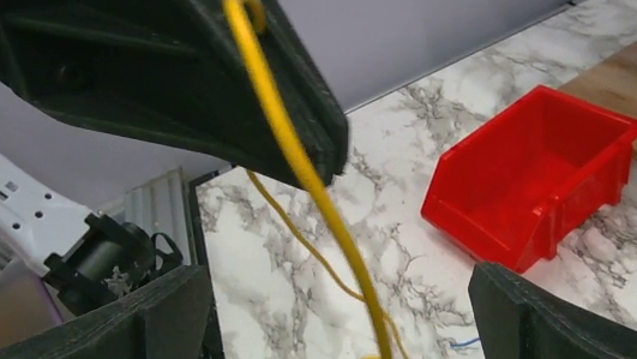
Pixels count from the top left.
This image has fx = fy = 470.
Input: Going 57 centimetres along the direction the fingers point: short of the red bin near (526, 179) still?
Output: nope
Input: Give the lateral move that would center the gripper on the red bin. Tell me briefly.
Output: Should be 19.0 centimetres right.
